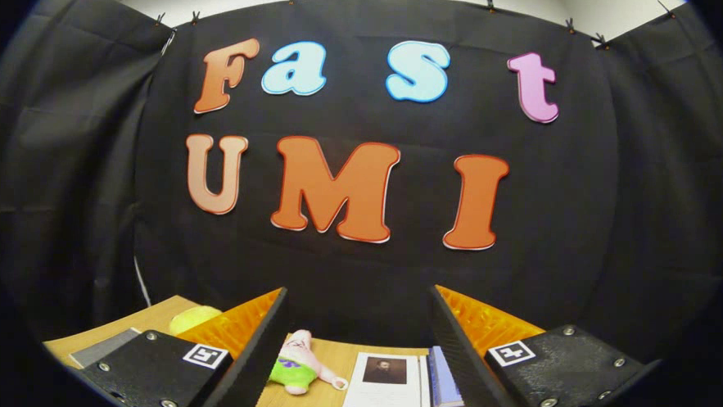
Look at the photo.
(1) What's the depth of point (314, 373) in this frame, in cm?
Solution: Maybe 50.5 centimeters.
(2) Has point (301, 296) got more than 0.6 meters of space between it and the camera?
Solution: yes
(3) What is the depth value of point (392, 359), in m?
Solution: Its depth is about 0.600 meters.
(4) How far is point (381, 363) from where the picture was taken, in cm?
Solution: Estimated at 58.3 centimeters.
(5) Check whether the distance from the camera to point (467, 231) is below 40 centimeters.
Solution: no
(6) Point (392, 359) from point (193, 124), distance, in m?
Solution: Just about 1.144 meters.
